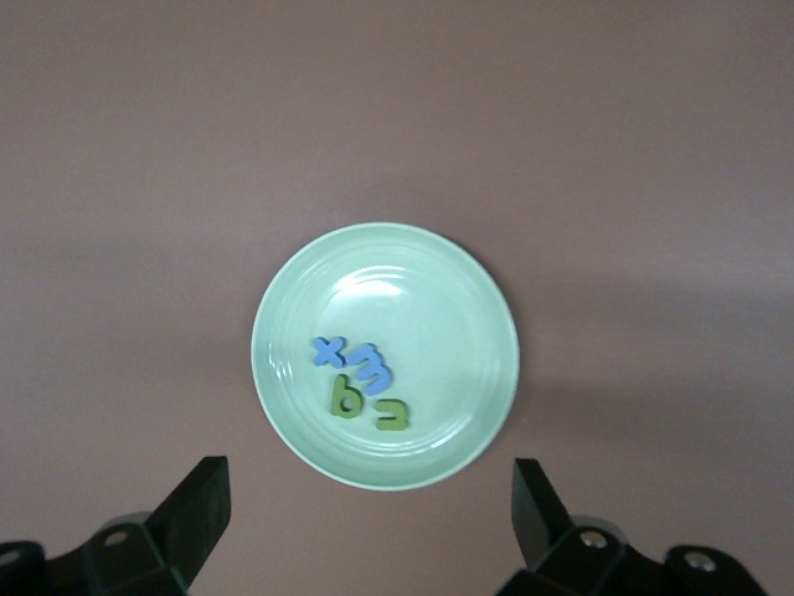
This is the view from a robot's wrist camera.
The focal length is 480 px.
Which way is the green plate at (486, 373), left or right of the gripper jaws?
right
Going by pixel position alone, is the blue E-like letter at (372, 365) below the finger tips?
Nope.
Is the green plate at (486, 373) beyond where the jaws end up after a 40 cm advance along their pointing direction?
Nope.
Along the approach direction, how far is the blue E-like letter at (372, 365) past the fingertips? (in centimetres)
20.8
